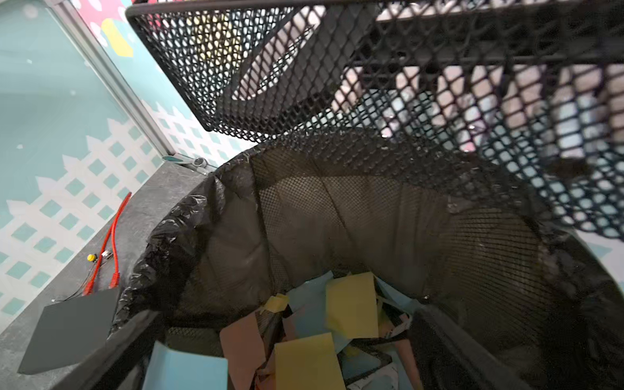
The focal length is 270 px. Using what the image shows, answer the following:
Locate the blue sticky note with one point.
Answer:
(184, 385)

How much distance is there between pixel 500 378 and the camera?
0.230 feet

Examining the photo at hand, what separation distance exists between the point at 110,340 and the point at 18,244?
0.70 m

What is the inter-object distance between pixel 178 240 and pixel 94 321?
0.40m

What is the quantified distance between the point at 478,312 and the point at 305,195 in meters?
0.17

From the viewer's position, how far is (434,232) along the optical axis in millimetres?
239

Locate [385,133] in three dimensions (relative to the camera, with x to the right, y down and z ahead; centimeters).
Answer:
(3.3, -2.7, 12.6)

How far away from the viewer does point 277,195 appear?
26.6cm

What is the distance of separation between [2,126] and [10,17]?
0.589 ft

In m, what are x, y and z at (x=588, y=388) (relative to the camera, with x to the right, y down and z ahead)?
(0.118, 0.077, 0.132)

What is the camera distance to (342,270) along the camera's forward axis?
1.297ft

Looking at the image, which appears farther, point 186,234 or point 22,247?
point 22,247

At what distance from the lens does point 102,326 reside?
16.94 inches

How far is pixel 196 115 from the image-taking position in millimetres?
168

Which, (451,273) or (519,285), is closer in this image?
(519,285)

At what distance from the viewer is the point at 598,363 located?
0.426ft

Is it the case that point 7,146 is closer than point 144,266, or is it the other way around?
point 144,266

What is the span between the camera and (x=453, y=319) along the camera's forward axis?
268 mm
